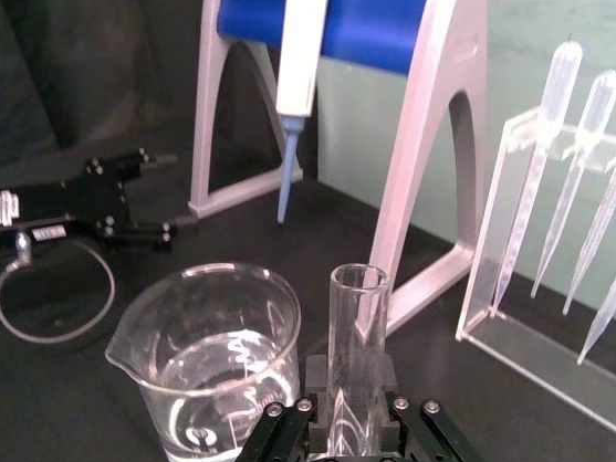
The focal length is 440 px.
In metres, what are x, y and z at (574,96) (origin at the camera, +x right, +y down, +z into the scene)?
(0.374, -0.189, 0.598)

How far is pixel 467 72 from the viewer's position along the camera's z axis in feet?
0.952

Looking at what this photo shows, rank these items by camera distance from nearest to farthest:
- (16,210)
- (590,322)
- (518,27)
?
(16,210)
(590,322)
(518,27)

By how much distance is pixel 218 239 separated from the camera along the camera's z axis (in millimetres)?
501

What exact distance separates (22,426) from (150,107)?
2.008 feet

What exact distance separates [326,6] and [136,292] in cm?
31.1

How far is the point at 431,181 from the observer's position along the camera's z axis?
0.847 m

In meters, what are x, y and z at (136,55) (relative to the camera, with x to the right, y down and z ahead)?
(-0.290, -0.297, 0.737)

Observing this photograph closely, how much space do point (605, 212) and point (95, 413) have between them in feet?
1.206

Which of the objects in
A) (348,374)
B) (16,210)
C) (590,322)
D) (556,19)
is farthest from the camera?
(556,19)

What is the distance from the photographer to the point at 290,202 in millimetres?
567

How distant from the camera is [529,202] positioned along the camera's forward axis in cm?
28.9

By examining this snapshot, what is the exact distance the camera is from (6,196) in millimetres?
335

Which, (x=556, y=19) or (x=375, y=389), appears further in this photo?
(x=556, y=19)

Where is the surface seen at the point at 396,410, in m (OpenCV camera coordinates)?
(0.028, 0.057, 0.138)

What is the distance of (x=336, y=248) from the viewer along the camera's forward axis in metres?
0.481

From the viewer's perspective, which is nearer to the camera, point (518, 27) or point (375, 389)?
point (375, 389)

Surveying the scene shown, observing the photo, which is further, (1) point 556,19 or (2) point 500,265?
(1) point 556,19

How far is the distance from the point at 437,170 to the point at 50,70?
0.675 m

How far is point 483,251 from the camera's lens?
1.035 feet

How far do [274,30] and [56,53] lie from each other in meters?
0.462

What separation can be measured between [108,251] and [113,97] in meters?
0.497

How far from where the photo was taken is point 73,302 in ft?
1.368
